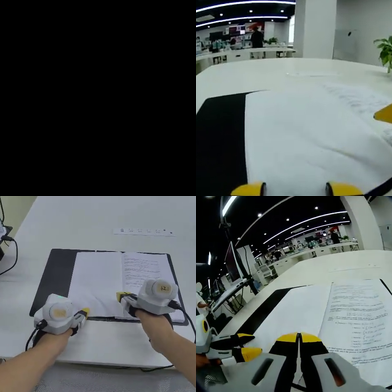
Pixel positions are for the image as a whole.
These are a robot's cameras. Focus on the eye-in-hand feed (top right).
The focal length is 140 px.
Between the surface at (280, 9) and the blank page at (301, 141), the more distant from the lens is the surface at (280, 9).
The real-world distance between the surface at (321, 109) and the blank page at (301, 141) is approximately 10 cm.
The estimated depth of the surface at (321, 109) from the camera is 25 cm.
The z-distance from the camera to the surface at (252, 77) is 48 cm.
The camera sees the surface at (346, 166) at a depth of 13 cm.
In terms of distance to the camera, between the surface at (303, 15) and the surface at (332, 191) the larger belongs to the surface at (303, 15).
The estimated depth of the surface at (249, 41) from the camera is 446 cm.
